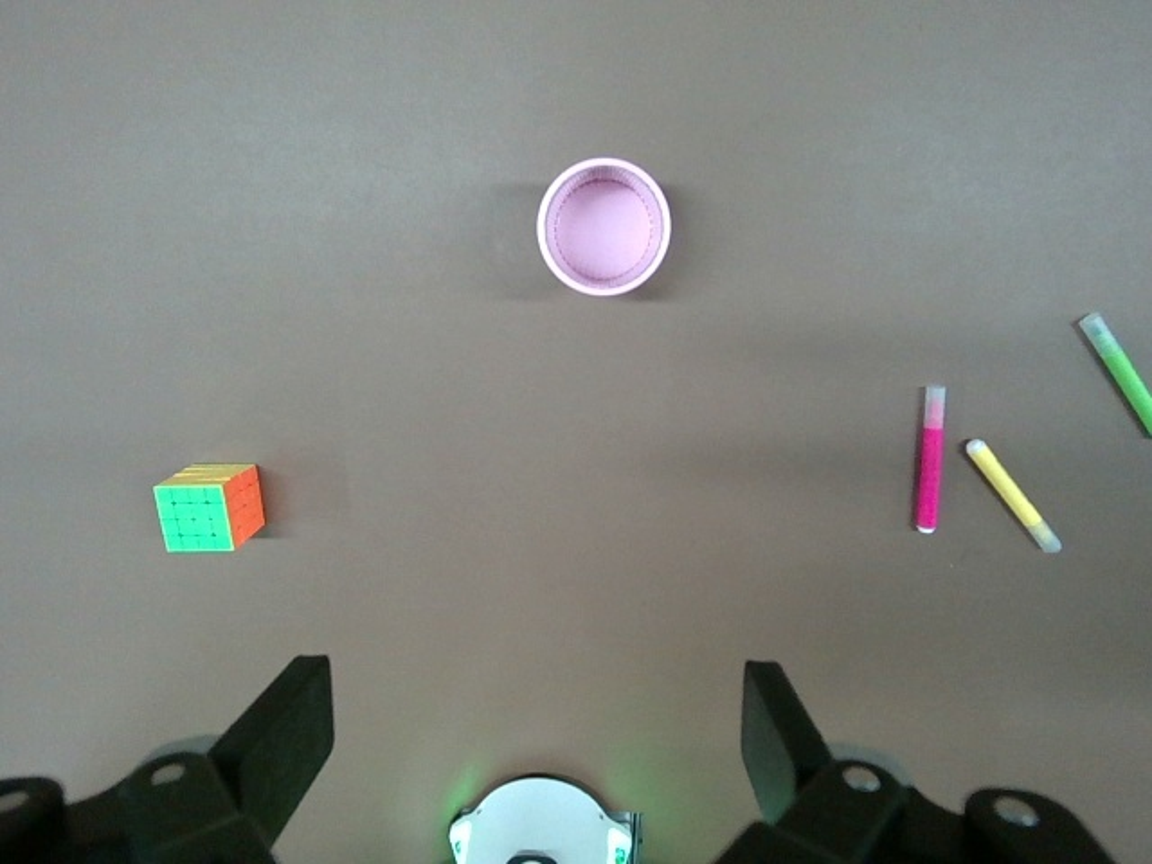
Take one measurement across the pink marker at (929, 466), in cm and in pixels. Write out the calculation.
Physical span ~ 12.9 cm
Edge pixels: (925, 532), (936, 386)
Span in the image = sqrt((936 - 925)**2 + (532 - 386)**2) = 146 px
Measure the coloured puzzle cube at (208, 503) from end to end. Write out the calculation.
Physical span ~ 7.6 cm
Edge pixels: (208, 465), (208, 551)
Span in the image = 551 - 465 = 86 px
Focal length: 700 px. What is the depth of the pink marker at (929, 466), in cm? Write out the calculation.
Distance = focal length * physical span / span in the image = 700 * 12.9 / 146 = 61.8 cm
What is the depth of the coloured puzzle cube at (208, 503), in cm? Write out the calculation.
Distance = focal length * physical span / span in the image = 700 * 7.6 / 86 = 61.9 cm
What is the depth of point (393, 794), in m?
0.724
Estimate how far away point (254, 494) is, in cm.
62.3
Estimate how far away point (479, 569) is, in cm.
64.9
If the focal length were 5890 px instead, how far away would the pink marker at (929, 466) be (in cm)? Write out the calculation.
Distance = focal length * physical span / span in the image = 5890 * 12.9 / 146 = 520.4 cm
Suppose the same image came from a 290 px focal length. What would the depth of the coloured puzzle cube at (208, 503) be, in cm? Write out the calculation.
Distance = focal length * physical span / span in the image = 290 * 7.6 / 86 = 25.6 cm
